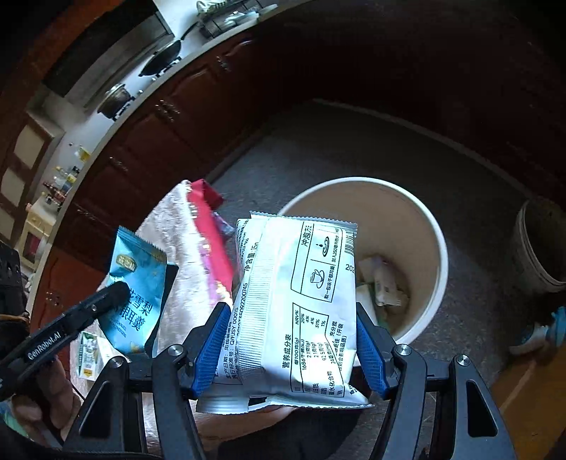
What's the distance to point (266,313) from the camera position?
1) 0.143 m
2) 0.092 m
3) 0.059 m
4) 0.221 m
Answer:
2)
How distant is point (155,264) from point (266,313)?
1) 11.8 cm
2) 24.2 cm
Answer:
1)
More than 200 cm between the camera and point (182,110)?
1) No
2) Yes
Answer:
1)
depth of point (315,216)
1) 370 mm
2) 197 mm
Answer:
1)
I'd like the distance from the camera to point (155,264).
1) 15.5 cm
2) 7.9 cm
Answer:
1)
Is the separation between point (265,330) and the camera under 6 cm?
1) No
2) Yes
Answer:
1)
